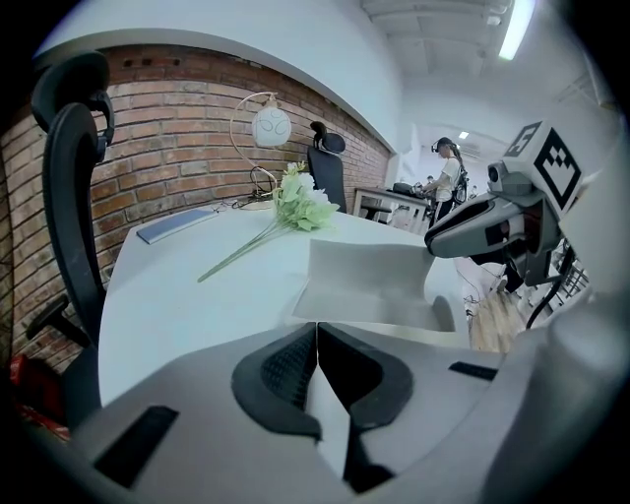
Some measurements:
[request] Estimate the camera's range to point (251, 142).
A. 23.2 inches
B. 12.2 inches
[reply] A. 23.2 inches
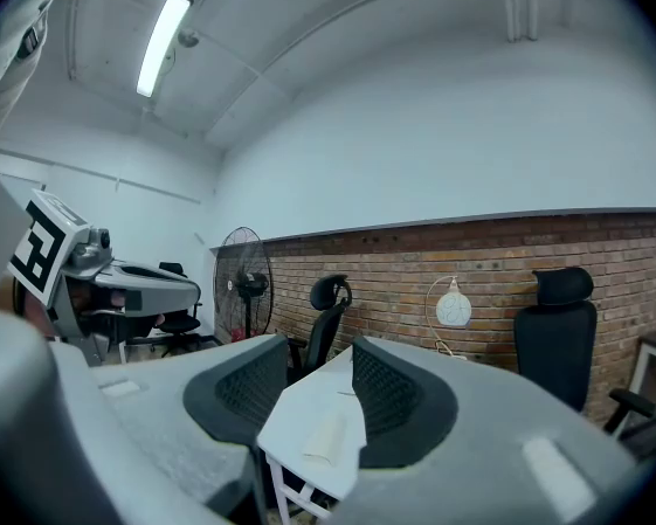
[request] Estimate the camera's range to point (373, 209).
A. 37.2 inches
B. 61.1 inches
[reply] A. 37.2 inches
